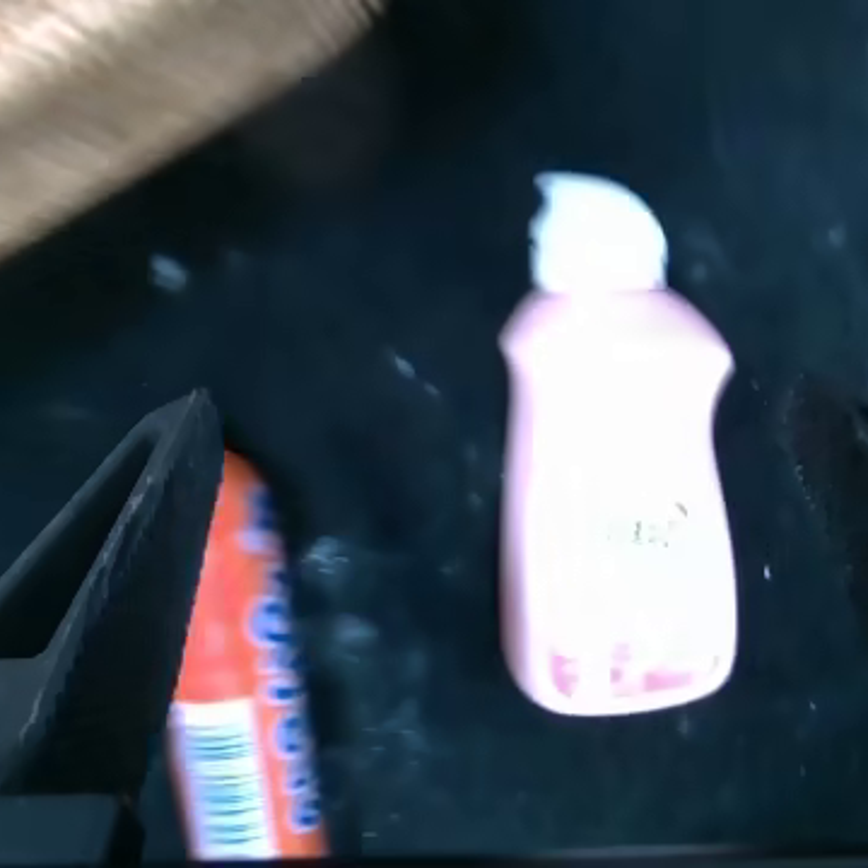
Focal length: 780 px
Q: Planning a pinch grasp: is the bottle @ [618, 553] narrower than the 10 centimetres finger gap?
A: yes
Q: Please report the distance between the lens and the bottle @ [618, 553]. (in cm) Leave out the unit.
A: 17.1
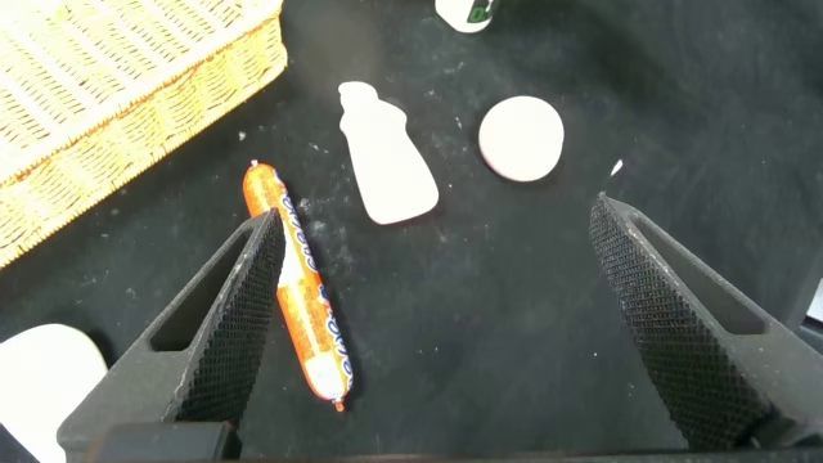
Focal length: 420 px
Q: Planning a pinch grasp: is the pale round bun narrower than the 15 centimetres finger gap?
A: yes
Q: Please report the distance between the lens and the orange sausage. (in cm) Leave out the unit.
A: 26.1
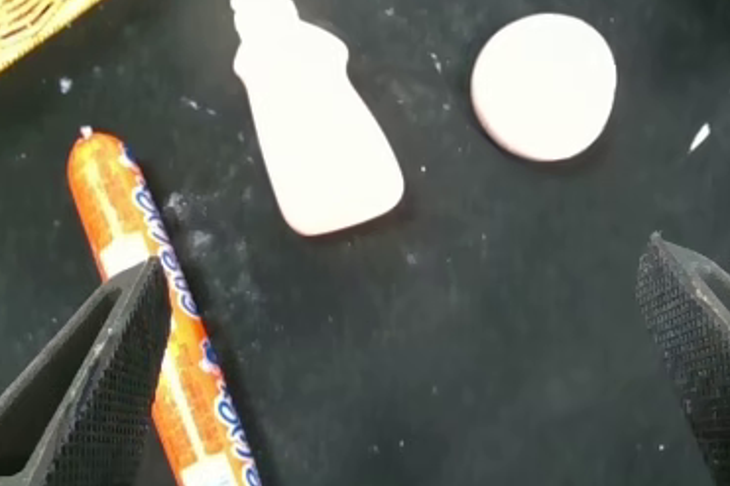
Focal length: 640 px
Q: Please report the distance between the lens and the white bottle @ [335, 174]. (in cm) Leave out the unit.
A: 26.6
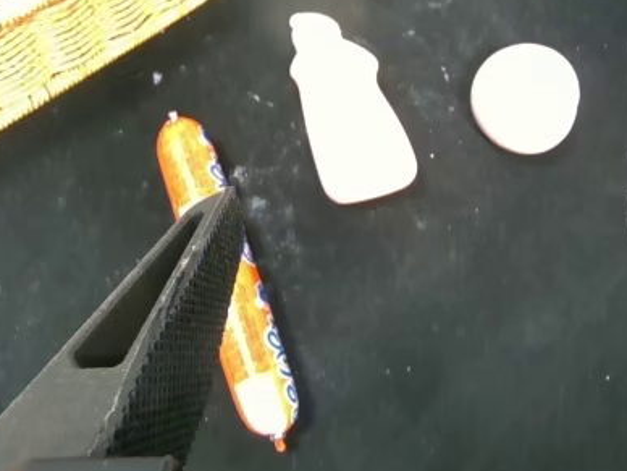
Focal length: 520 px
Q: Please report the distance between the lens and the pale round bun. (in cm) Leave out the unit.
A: 31.8
